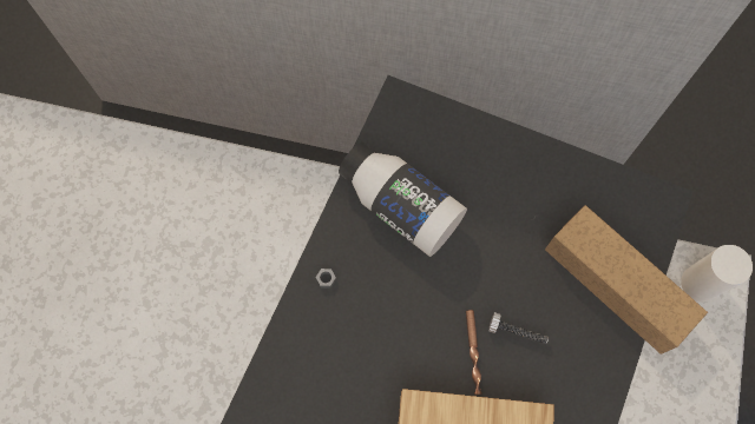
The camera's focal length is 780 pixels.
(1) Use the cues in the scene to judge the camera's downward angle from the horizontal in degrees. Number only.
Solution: 71
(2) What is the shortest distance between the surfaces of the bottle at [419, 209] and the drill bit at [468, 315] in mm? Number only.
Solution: 47
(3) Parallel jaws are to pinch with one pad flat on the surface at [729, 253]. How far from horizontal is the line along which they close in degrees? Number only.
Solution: 90
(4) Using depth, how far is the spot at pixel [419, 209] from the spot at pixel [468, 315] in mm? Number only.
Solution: 86
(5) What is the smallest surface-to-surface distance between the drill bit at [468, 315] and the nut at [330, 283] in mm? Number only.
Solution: 98
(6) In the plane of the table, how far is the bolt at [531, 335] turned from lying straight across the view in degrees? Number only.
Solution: 19
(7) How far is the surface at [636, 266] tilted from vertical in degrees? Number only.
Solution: 90
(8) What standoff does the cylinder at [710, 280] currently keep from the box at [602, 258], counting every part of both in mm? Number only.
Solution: 15
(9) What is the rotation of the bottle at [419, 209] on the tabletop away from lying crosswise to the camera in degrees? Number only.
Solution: 39
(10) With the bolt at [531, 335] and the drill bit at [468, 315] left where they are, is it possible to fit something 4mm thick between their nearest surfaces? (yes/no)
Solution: Yes
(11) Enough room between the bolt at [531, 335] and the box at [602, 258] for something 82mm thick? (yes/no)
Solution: No
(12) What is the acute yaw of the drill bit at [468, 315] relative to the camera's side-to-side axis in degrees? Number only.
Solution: 86
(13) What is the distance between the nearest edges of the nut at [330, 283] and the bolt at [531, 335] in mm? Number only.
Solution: 117
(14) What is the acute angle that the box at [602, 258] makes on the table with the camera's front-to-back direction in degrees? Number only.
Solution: 44
